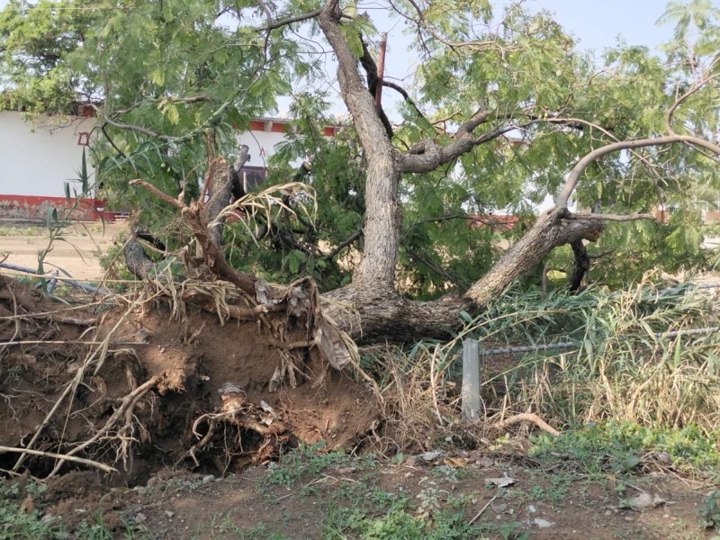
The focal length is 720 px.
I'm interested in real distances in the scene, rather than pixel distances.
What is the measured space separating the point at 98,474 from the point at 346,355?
5.45ft

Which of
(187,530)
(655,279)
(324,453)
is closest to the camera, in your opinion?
(187,530)

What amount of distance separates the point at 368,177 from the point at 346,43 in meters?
1.60

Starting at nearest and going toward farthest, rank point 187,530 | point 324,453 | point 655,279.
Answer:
1. point 187,530
2. point 324,453
3. point 655,279

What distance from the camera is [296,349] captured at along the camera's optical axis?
481 cm

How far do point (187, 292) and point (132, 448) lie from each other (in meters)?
1.04

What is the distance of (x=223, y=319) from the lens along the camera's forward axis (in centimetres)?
484

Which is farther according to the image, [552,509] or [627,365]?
[627,365]

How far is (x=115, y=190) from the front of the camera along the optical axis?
6340 mm

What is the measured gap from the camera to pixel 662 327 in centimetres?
591

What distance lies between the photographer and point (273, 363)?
15.8 ft

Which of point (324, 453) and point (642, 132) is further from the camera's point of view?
point (642, 132)

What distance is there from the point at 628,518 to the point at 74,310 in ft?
12.2

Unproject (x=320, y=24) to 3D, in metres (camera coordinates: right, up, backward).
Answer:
(-0.39, 2.47, -7.21)

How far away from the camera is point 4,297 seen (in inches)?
179

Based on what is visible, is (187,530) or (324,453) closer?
(187,530)

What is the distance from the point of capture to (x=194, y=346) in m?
4.67

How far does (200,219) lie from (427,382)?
6.67 feet

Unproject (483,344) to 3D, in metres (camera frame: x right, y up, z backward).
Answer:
(0.94, -0.56, -5.43)

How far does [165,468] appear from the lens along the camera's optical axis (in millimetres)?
4102

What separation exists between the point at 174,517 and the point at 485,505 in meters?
1.54

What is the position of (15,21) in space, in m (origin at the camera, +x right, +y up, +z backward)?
(-10.39, 7.51, -21.61)

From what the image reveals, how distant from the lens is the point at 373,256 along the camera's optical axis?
5.95 m
